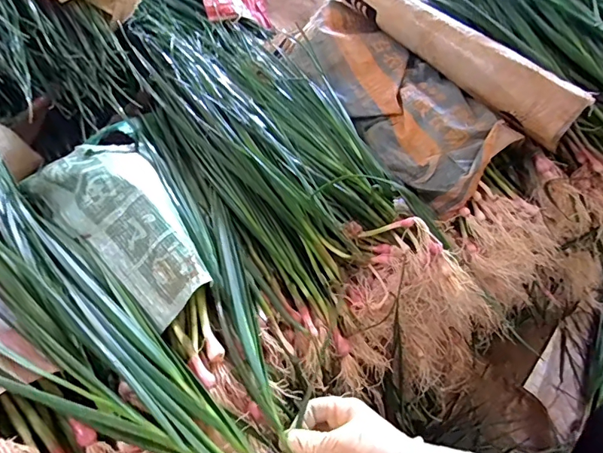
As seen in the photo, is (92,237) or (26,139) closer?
(92,237)

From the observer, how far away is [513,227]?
562 mm

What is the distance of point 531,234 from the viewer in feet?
1.888

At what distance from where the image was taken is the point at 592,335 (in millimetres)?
940

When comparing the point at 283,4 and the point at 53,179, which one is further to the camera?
the point at 283,4

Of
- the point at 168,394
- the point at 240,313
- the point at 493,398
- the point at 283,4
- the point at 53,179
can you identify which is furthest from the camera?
the point at 283,4

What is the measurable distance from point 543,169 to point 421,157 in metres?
0.181

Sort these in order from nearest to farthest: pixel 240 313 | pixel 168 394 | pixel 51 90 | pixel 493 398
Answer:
pixel 168 394 → pixel 240 313 → pixel 51 90 → pixel 493 398

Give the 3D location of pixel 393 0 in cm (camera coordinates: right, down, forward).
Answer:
(14.6, -35.4, 67.3)

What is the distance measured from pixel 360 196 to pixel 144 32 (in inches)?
16.81

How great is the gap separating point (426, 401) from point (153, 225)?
541mm

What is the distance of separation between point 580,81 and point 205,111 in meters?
0.529

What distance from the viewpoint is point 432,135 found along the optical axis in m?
0.576

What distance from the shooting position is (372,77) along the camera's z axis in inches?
25.76

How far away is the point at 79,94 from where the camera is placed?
648 millimetres

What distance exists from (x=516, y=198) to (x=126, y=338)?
0.496 metres

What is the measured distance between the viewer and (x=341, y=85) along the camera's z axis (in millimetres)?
668

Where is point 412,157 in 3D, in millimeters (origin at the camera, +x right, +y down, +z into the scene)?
(154, -95, 587)

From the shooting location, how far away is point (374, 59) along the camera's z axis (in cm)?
67.3

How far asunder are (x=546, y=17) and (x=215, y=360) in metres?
0.651

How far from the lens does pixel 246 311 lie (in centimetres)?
46.4

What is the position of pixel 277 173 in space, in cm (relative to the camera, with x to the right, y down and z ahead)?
(-2.8, -6.6, 55.2)

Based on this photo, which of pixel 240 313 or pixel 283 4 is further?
pixel 283 4
